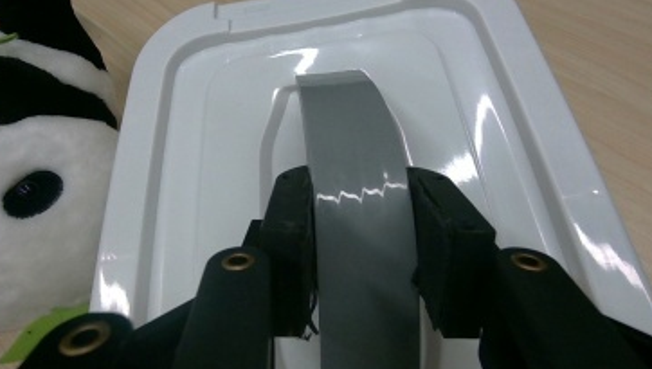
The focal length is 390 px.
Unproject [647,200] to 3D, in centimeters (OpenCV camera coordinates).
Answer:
(20.3, 1.0, 24.6)

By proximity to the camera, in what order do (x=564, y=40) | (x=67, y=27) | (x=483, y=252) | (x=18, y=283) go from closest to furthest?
(x=483, y=252) → (x=18, y=283) → (x=67, y=27) → (x=564, y=40)

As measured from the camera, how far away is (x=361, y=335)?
9.3 cm

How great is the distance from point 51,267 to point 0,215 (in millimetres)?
35

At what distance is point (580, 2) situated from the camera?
31.6 centimetres

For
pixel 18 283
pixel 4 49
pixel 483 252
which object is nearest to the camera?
pixel 483 252

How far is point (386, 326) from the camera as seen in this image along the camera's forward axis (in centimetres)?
9.3

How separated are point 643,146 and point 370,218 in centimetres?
26.4

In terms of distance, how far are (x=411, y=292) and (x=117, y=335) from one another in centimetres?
6.2

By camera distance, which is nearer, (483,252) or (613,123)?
(483,252)

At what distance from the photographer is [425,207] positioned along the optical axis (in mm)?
88

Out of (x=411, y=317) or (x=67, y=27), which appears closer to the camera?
(x=411, y=317)

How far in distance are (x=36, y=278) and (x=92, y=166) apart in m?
0.064

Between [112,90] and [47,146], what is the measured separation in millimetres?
97

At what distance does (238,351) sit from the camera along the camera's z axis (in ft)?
0.173

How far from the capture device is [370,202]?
0.314ft

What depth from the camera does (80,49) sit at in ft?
0.888

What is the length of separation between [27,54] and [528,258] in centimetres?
29.4

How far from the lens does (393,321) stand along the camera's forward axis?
0.093 meters

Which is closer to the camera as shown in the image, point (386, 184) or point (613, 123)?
point (386, 184)

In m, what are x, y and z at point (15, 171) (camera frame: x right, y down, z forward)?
(-0.160, -0.007, 0.199)

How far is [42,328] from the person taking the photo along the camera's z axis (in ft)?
0.718

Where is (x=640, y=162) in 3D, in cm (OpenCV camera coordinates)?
(20.7, -1.4, 25.6)
